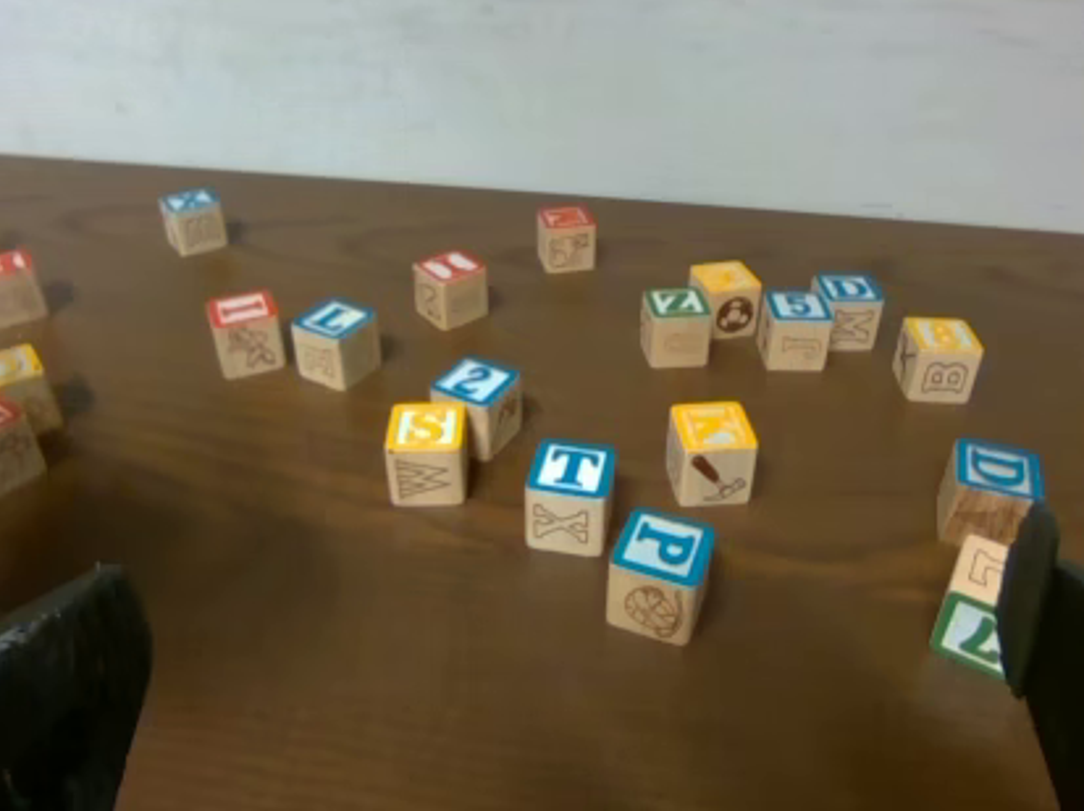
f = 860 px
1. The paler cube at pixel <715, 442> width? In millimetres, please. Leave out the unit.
36
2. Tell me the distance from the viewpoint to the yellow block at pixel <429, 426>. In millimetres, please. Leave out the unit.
345
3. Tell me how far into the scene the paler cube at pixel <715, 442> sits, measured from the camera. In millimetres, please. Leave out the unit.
340
